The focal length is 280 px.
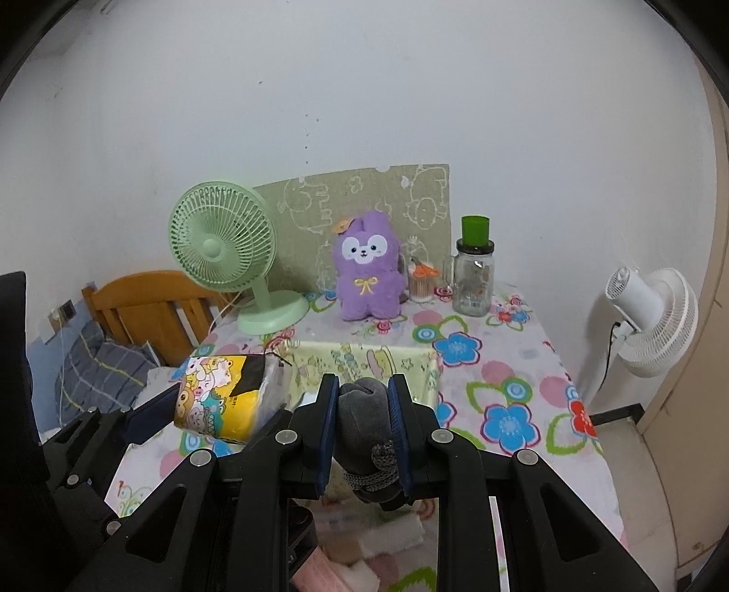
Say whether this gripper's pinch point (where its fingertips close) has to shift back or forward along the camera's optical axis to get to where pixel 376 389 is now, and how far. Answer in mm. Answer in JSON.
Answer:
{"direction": "back", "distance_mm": 21}

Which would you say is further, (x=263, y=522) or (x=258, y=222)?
(x=258, y=222)

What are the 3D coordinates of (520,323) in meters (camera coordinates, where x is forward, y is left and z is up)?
(0.472, -0.299, -0.021)

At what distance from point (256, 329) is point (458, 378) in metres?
0.406

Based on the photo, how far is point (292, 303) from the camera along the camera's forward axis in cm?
61.3

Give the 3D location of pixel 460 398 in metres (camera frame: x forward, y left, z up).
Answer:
(0.352, -0.133, -0.117)

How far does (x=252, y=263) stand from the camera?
45.5cm

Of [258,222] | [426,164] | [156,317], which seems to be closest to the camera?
[258,222]

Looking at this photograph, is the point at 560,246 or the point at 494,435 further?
the point at 560,246

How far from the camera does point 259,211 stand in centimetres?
41.9

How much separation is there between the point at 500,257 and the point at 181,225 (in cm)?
66.6

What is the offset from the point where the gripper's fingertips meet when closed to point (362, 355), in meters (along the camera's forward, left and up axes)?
(0.194, 0.000, -0.014)

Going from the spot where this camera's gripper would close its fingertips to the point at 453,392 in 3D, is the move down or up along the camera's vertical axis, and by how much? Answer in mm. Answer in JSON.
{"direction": "down", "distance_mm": 74}

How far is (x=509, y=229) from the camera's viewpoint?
55.3 cm

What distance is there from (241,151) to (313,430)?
0.671 meters

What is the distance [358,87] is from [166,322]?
918 millimetres

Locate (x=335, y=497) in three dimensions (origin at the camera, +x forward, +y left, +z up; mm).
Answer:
(236, 27, -185)

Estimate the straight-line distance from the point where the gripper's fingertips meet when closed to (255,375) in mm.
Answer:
54

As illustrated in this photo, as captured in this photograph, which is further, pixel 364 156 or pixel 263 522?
pixel 364 156

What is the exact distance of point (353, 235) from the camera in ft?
1.811

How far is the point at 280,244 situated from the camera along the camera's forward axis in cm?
64.9

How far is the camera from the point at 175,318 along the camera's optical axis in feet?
2.638

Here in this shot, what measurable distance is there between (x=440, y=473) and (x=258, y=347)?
0.505 metres

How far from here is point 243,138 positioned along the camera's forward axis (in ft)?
1.700

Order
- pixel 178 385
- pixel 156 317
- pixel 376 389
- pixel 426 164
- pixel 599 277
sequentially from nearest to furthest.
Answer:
pixel 376 389, pixel 178 385, pixel 426 164, pixel 599 277, pixel 156 317

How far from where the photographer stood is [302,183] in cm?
56.7

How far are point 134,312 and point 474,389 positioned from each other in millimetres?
1133
